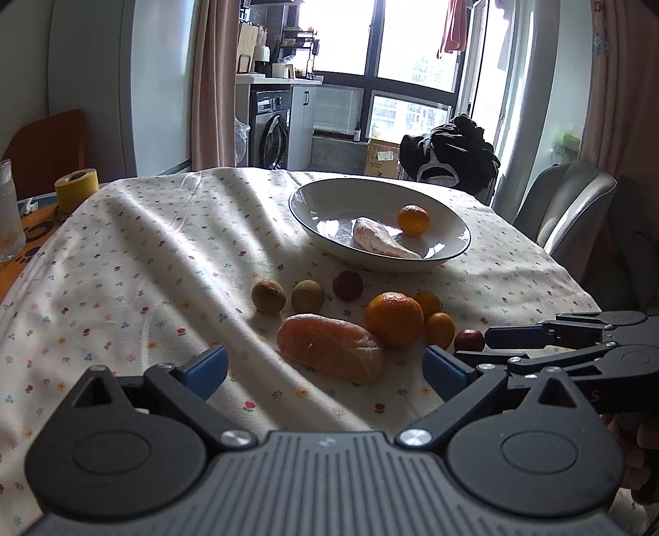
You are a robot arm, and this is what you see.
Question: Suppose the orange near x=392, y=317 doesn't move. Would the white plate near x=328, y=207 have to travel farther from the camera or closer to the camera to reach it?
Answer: Closer.

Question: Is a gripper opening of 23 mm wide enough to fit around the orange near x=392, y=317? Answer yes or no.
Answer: No.

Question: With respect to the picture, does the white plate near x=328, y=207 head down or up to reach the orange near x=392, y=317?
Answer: Down.

